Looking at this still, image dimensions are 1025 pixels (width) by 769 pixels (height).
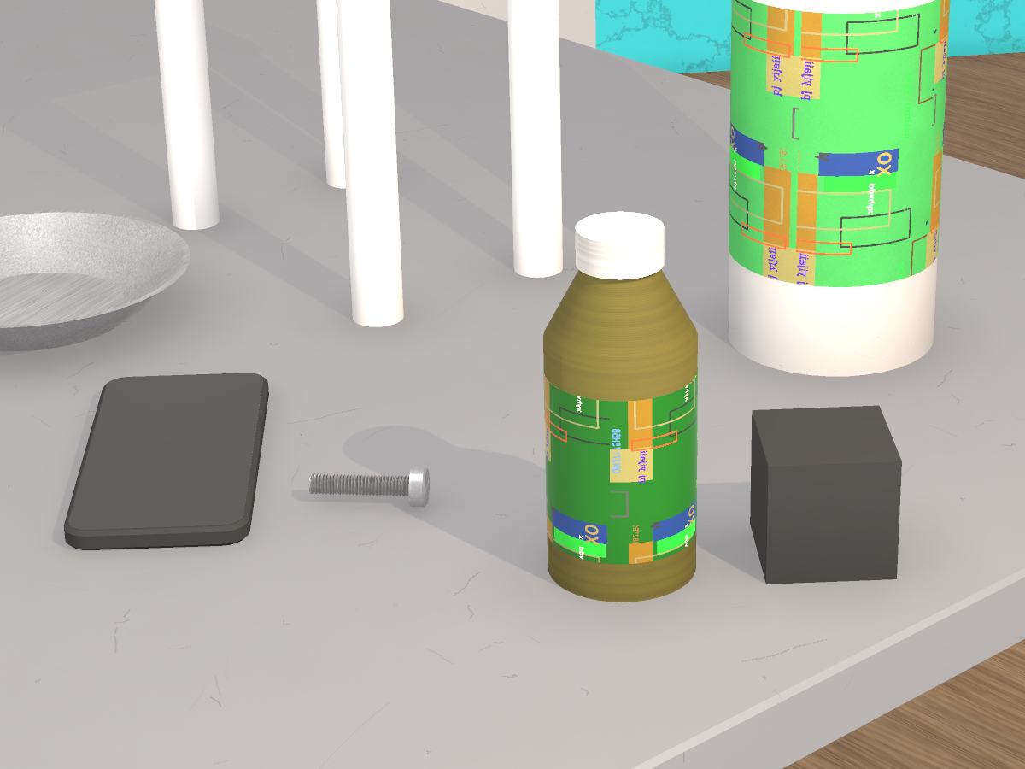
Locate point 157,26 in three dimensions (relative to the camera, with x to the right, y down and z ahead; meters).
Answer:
(-0.167, -0.168, 1.198)

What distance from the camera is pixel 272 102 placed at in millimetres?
1413

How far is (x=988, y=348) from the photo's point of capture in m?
1.081

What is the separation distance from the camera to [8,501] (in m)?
0.971

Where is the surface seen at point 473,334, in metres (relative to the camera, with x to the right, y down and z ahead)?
(-0.017, -0.022, 1.107)

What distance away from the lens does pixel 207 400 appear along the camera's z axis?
1031 mm

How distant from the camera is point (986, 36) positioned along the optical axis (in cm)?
387.0

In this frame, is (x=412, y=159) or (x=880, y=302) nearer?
(x=880, y=302)

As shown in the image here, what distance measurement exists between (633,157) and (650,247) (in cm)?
47.0

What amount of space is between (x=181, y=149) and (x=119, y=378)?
7.77 inches

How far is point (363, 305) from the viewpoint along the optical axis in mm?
1115

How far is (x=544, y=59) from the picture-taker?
1125mm

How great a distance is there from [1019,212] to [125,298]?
429mm

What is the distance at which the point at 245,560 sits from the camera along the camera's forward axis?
0.923 meters

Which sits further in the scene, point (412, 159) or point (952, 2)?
point (952, 2)

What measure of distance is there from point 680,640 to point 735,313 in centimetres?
25.0

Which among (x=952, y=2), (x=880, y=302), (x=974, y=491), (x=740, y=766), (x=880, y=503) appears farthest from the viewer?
(x=952, y=2)
